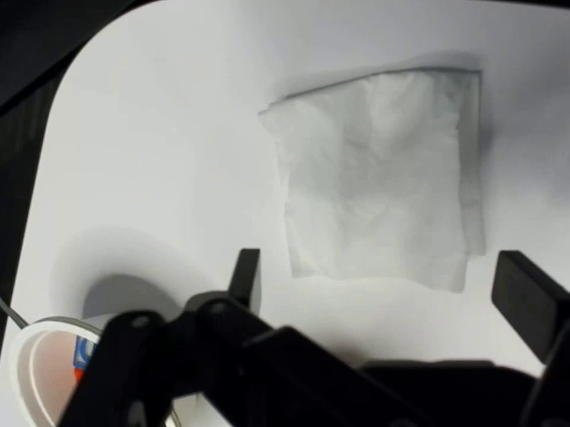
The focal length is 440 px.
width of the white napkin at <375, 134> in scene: 106 millimetres.
